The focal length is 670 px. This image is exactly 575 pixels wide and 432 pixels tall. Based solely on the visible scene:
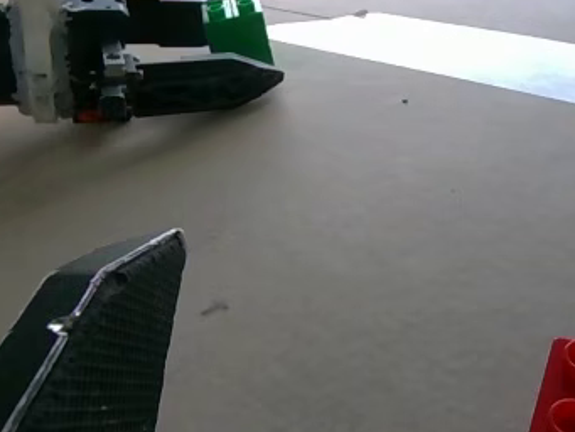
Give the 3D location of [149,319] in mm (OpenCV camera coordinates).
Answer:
(-18, 13, 90)

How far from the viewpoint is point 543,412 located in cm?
12.8

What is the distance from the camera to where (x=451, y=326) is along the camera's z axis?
0.620 ft

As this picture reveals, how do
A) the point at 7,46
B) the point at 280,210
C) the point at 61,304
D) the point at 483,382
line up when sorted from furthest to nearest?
the point at 7,46 → the point at 280,210 → the point at 483,382 → the point at 61,304

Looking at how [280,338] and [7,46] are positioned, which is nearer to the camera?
[280,338]

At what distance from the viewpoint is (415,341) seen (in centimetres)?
18.8

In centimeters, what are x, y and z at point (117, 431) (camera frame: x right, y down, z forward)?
(-1.9, 2.4, 7.9)

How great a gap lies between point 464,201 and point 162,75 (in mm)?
156

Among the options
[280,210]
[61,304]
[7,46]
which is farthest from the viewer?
[7,46]

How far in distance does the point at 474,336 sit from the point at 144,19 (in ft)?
0.795

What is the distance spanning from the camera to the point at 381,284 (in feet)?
0.684

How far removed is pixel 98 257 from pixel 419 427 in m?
0.109

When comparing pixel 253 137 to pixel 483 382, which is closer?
pixel 483 382

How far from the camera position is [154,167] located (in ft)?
0.951

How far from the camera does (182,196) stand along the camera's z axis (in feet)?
0.884

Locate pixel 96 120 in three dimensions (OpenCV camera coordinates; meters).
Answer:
(-0.090, -0.045, 0.325)

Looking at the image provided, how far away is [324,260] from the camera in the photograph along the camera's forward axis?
223 mm

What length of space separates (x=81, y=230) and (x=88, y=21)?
0.333ft

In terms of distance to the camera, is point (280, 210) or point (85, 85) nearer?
point (280, 210)

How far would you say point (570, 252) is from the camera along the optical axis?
20.0cm

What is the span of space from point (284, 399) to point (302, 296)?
0.038m

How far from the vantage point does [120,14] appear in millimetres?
309
